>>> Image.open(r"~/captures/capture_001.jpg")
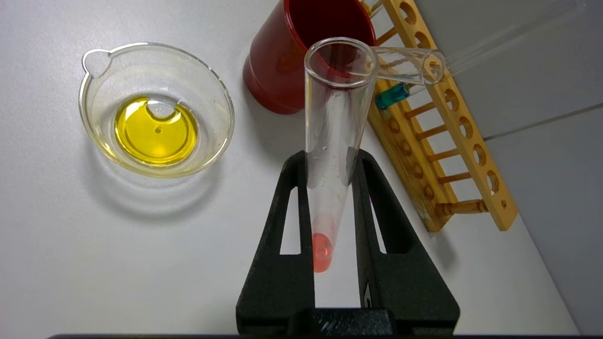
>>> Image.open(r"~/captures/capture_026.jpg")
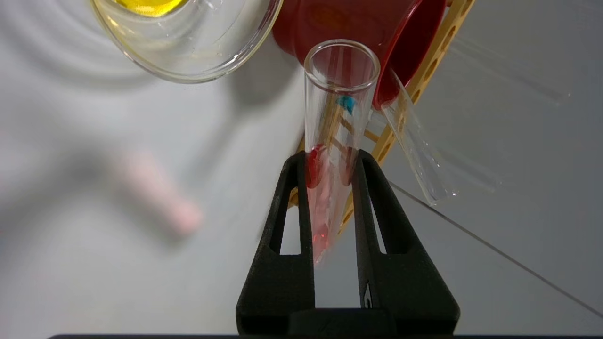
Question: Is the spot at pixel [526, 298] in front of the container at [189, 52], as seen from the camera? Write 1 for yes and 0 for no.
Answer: 0

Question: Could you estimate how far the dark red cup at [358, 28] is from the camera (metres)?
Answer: 0.17 m

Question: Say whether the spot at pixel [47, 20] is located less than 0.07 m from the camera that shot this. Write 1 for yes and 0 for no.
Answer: 0

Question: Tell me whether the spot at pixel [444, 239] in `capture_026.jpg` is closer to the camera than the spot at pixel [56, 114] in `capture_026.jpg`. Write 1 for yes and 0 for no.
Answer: 0

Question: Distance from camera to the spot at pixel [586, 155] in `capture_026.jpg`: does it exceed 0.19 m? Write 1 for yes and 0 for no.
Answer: 1

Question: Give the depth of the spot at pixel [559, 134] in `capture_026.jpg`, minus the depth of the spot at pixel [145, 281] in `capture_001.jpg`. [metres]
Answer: 0.20 m

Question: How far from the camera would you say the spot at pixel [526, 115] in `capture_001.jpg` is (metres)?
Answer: 0.43 m

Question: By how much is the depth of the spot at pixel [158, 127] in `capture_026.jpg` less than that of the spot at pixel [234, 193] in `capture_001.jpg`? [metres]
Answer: 0.06 m

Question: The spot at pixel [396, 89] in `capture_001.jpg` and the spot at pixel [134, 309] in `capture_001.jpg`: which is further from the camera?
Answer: the spot at pixel [396, 89] in `capture_001.jpg`

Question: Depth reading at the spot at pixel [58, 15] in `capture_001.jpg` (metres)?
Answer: 0.20 m

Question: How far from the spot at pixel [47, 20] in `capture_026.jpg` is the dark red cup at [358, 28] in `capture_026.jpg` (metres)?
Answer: 0.14 m

